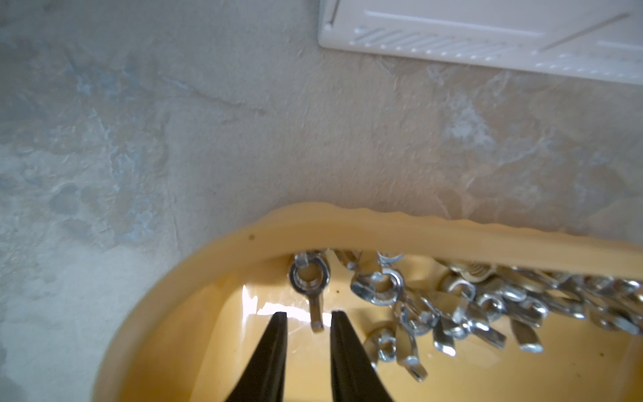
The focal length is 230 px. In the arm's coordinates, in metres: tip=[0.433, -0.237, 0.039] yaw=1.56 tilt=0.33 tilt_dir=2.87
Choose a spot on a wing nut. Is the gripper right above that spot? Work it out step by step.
Wing nut: at (309, 279)
Where the gripper would land: (309, 305)
Offset right in the image ~ 0.000 m
Offset up in the image ~ 0.011 m
Image right, in the arm's axes = (cos(yaw), sin(yaw)) = (cos(1.56), sin(1.56)) = (0.011, 1.000)
Image up, in the arm's axes = (-sin(yaw), cos(yaw)) = (-1.000, 0.011)
Move = offset right * image right + offset up * image up = 0.000 * (0.011, 1.000) + 0.011 * (-1.000, 0.011) = (-0.011, 0.000) m
New position = tip + move = (0.433, -0.237) + (-0.011, 0.000) = (0.422, -0.237) m
Distance to move = sqrt((-0.011)**2 + 0.000**2) = 0.011 m
Lined up (within 0.02 m)? 0.011 < 0.02, so yes
